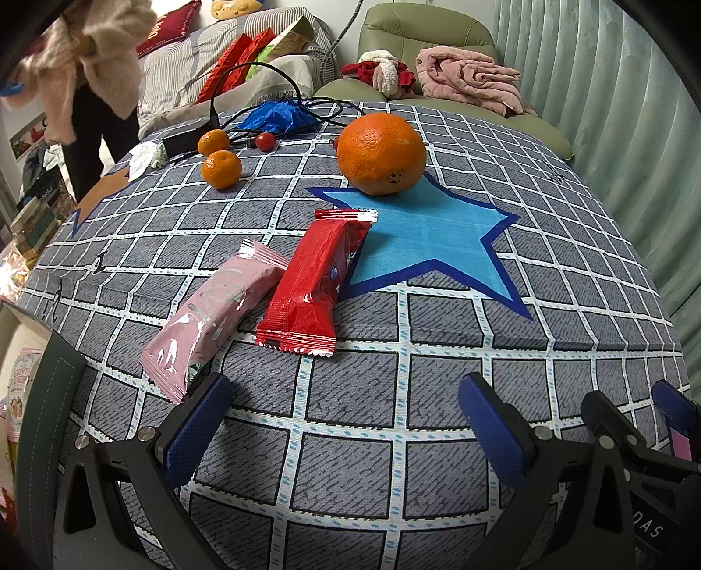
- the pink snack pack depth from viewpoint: 4 inches
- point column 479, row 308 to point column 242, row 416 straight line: 5 inches
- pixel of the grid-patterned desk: column 438, row 334
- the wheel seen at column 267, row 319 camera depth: Not in this picture
